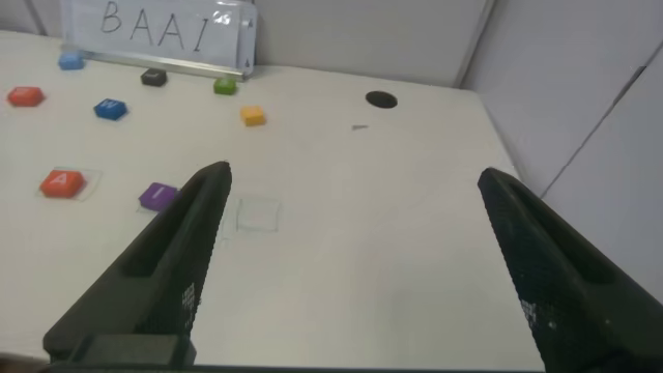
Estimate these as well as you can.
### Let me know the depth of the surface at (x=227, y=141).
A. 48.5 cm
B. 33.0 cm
A. 48.5 cm

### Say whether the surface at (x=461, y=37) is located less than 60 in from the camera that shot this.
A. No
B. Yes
B. Yes

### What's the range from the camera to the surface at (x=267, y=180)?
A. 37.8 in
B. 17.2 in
B. 17.2 in

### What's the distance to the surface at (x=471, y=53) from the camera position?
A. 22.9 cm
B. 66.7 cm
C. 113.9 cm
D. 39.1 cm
B. 66.7 cm

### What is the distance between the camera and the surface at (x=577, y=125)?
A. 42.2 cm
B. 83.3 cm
A. 42.2 cm

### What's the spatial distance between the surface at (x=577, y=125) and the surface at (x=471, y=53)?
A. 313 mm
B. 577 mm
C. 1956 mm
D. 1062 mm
A. 313 mm

